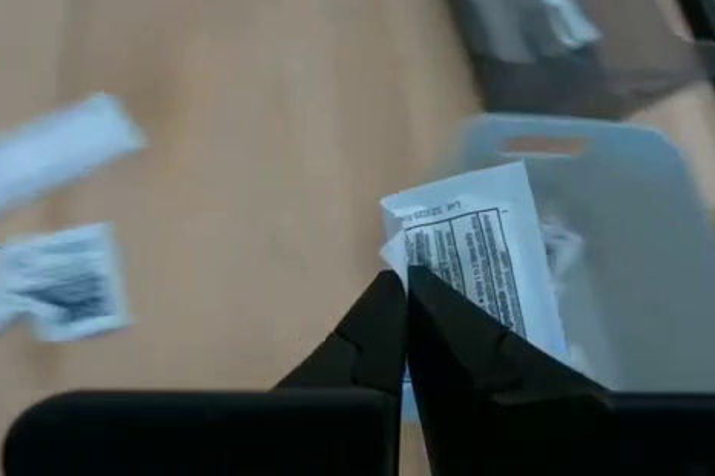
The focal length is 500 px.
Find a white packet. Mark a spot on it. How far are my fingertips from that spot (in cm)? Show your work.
Where the fingertips would meet: at (401, 285), depth ≈ 10.9 cm
White packet: at (54, 271), depth ≈ 21.8 cm
Forward = object depth - fingertip depth = 21.8 - 10.9 = 10.9 cm
Right of the fingertips ≈ -14.3 cm
Down from the fingertips ≈ 1.3 cm
Distance = √(forward² + right² + down²) = √(10.9² + (-14.3)² + 1.3²) = 18.0 cm
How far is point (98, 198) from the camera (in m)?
0.236
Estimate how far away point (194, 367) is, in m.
0.223
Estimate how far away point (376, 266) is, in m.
0.268
